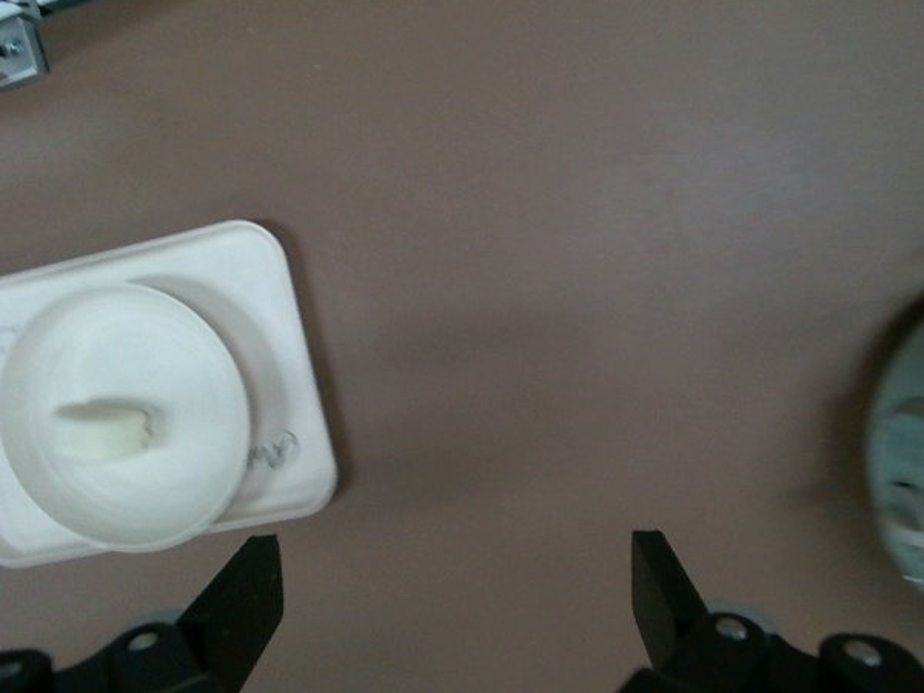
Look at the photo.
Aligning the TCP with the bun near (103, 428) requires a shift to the left.
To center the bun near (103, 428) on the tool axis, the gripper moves 26.6 cm to the left and 4.3 cm down.
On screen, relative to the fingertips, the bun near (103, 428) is higher.
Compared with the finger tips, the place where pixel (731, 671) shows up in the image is lower.
